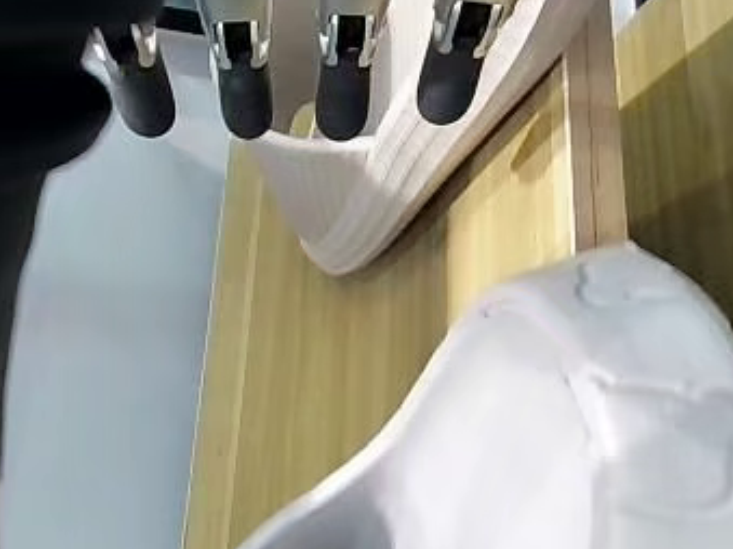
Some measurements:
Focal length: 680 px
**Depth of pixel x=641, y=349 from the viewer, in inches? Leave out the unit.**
4.1

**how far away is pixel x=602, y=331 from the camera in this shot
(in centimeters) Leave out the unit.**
10.8

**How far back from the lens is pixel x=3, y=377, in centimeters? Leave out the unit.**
6.8

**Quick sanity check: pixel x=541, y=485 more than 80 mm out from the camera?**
yep

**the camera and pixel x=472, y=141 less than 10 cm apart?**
nope

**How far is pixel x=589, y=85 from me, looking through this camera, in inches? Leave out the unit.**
7.3

